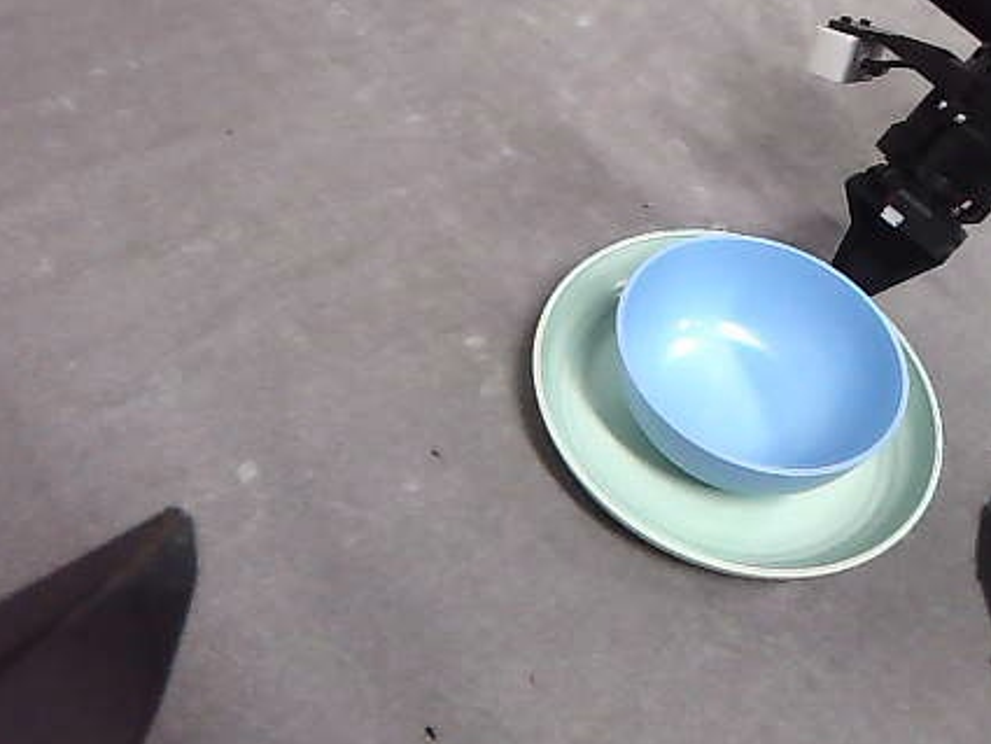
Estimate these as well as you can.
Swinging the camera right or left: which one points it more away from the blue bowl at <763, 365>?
left
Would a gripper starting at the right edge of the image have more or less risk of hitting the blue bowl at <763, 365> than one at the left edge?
more
